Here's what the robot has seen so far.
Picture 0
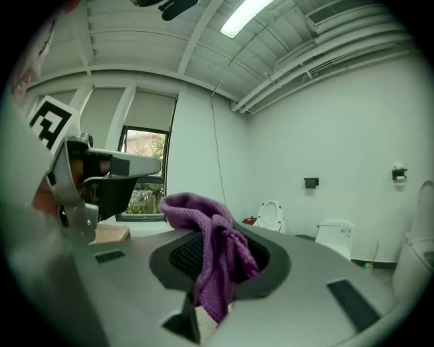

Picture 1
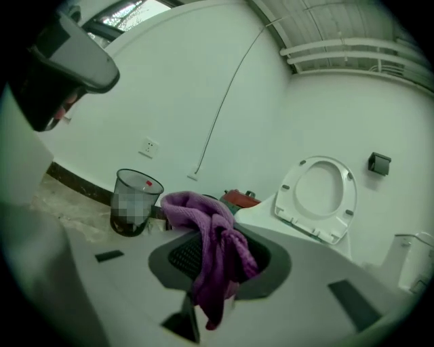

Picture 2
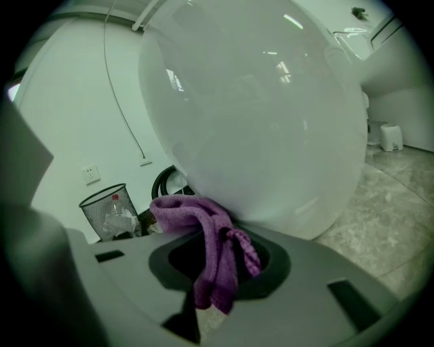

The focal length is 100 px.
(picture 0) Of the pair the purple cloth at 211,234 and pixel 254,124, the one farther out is pixel 254,124.
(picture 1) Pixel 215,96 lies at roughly two feet from the camera.
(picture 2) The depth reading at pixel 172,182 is two feet.
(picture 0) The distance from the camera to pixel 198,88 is five feet.
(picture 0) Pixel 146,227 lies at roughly three feet from the camera.
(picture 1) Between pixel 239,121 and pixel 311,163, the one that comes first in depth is pixel 311,163.
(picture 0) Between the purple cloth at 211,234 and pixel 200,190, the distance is five feet.
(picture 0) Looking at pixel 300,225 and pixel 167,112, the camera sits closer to pixel 300,225.
